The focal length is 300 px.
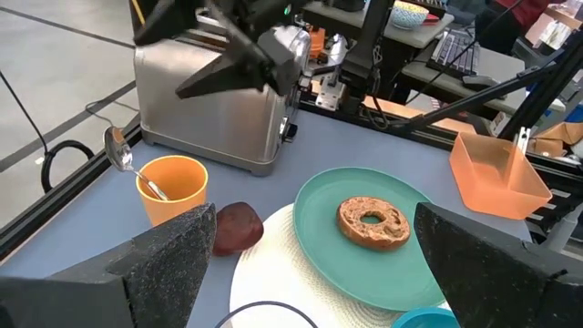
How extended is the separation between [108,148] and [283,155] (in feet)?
1.08

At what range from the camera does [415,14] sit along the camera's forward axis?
0.91 m

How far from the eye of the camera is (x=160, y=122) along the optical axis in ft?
1.63

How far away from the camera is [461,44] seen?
3.722 ft

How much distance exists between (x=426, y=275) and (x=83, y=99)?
2343mm

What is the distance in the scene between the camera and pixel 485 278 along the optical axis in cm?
7.5

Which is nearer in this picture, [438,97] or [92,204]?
[92,204]

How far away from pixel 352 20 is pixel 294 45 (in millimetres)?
532

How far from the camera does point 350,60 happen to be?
64.3 cm

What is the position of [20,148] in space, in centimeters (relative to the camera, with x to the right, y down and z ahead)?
(-145.9, -9.6, 155.7)

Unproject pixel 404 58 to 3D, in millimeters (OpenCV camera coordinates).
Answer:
(354, -347, 942)

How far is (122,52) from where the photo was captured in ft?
8.57

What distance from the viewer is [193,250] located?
8.6cm

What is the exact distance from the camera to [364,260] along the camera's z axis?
423 millimetres

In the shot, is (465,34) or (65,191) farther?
(465,34)

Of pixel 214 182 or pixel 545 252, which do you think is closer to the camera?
pixel 545 252

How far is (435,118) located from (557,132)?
3.505ft

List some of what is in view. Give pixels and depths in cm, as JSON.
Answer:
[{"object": "silver spoon", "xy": [127, 164], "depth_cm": 32.9}]
